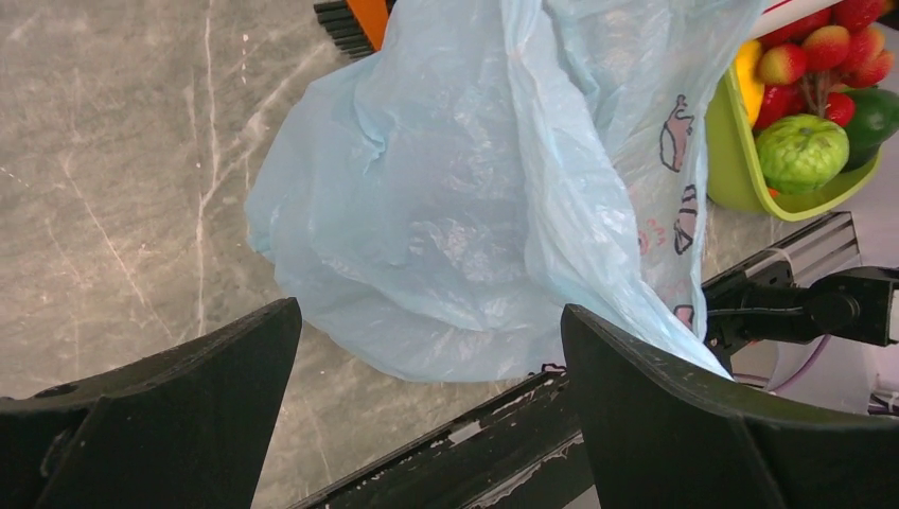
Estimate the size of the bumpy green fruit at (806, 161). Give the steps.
Physical span: about 7.1 cm
Edges: (795, 115), (813, 190)
Span in the image = sqrt((813 - 795)^2 + (190 - 115)^2) = 77 px
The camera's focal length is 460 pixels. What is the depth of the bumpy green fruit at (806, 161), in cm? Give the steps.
Depth = focal length * physical span / span in the image = 460 * 7.1 / 77 = 42.4 cm
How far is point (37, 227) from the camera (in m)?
0.263
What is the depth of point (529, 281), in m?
0.232
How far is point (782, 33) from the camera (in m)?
0.413
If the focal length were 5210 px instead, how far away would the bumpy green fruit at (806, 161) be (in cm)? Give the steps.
Depth = focal length * physical span / span in the image = 5210 * 7.1 / 77 = 480.4 cm
